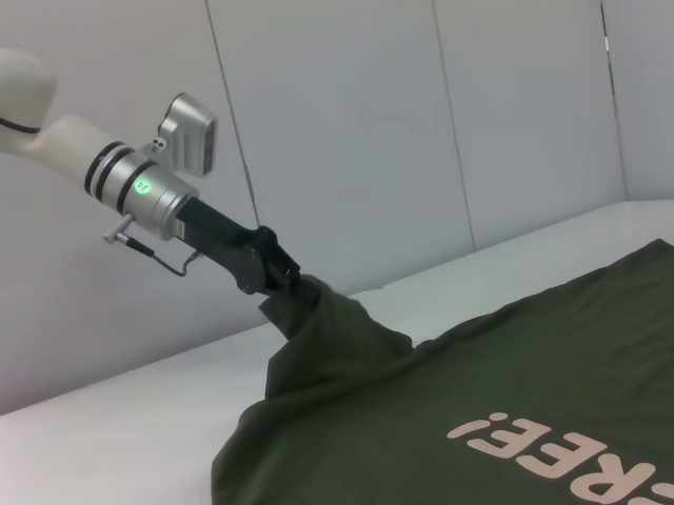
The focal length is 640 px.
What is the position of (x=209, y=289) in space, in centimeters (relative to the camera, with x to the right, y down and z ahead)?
(-19.6, 5.2, 93.2)

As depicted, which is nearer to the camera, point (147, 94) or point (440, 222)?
point (147, 94)

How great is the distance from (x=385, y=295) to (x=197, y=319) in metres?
0.282

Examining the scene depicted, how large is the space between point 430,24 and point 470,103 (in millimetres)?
153

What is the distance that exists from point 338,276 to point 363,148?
21.3 cm

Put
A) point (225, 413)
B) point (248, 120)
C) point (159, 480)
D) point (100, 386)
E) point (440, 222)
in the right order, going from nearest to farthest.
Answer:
point (159, 480), point (225, 413), point (100, 386), point (248, 120), point (440, 222)

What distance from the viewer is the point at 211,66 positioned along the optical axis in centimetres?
92.2

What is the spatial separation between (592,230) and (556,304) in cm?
41.5

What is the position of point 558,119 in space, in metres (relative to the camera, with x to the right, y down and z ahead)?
(0.415, -0.260, 1.242)

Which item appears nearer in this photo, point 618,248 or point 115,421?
point 115,421

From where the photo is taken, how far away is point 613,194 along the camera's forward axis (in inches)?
51.86

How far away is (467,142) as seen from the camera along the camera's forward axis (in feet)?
3.760

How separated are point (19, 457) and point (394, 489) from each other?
0.403m

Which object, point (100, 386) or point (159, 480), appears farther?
point (100, 386)

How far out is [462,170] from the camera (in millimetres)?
1146

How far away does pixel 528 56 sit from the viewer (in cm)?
119.9

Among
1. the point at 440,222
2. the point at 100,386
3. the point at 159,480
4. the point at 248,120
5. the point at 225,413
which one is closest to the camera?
the point at 159,480

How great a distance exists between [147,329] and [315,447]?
468 mm

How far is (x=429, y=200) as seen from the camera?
111.3 cm

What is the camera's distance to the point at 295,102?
985 mm

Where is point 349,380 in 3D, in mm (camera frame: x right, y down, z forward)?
(5, 118, 596)

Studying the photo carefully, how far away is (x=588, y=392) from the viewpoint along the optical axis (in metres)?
0.508

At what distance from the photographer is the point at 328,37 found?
100.7cm
